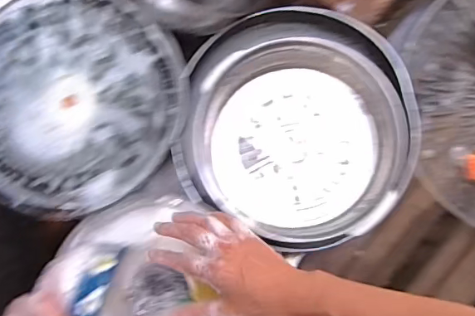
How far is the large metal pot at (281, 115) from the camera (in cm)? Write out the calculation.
Endpoints: (297, 5), (297, 255)
Real size ≈ 30.0 cm
Size in the image = 255 - 5 = 250 px
Focal length ≈ 460 px
Depth = focal length * real size / size in the image = 460 * 30.0 / 250 = 55.2 cm
